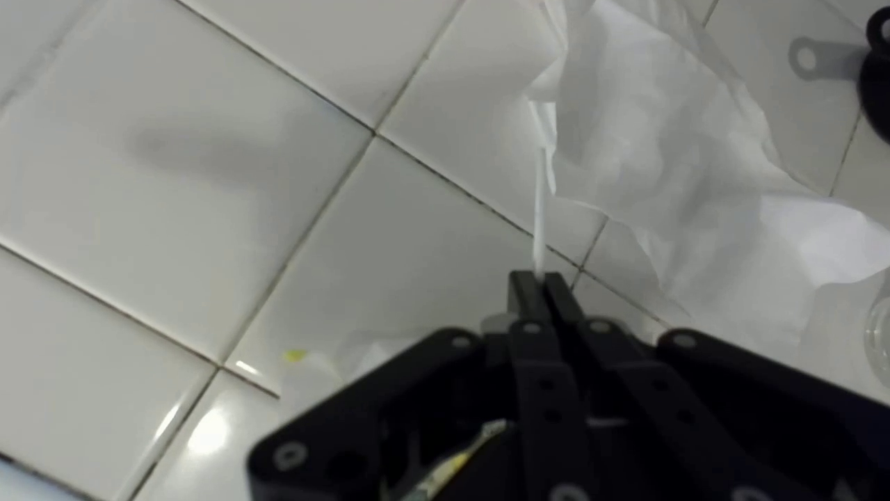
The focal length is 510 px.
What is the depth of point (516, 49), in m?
0.238
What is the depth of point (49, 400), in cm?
17.4
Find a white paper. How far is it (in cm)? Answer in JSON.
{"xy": [656, 138], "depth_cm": 23.8}
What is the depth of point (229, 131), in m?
0.200
